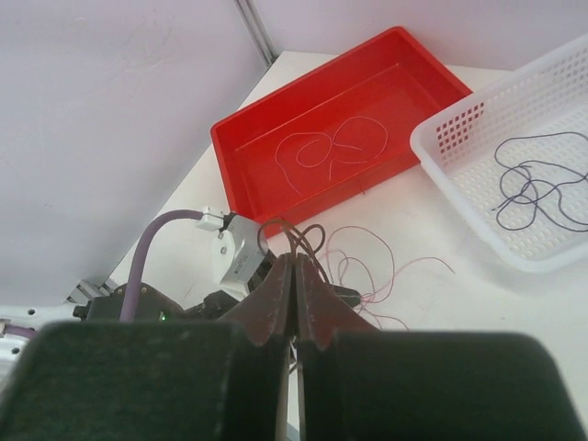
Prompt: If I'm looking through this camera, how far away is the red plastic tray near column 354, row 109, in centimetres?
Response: Close to 75.3 cm.

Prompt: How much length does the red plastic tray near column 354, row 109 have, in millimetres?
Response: 445 mm or so.

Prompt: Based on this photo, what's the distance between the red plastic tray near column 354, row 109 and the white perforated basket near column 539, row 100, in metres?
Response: About 0.327 m.

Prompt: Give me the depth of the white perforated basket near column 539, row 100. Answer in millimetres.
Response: Approximately 570 mm.

